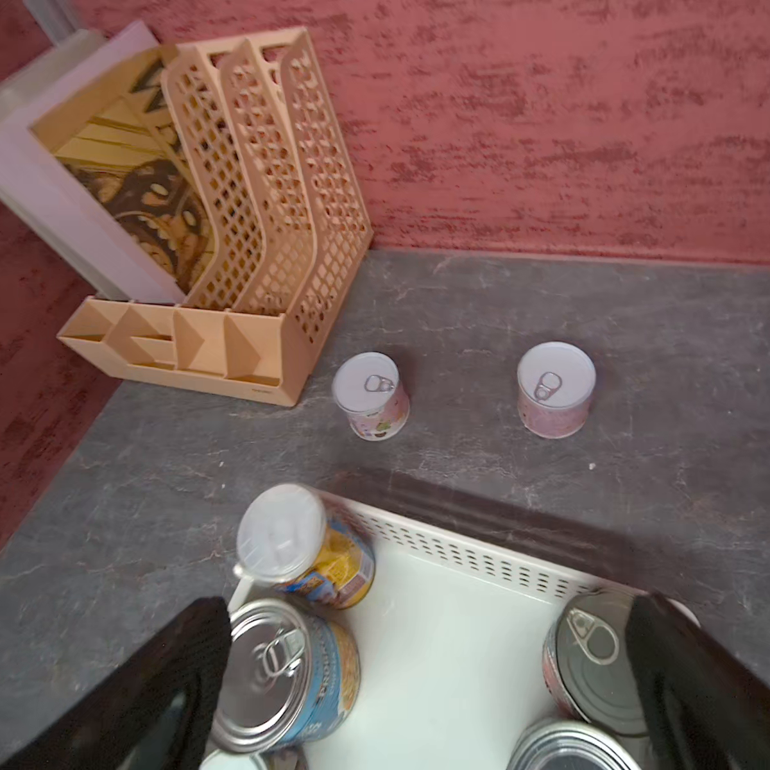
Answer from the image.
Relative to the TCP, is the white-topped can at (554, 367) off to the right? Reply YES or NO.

YES

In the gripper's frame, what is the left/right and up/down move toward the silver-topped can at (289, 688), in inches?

Go 3.5 in to the left and 8.5 in down.

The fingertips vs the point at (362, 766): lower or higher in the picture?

In the picture, the fingertips appear higher than the point at (362, 766).

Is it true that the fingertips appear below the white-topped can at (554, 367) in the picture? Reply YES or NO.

YES.

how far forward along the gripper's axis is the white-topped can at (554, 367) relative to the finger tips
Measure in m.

0.337 m.

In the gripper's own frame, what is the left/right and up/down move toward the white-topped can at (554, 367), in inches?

In the tool frame, pointing the fingers straight at the white-topped can at (554, 367) calls for a shift of 5.2 in to the right and 3.9 in down.

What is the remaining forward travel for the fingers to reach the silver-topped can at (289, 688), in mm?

Around 110 mm to go.

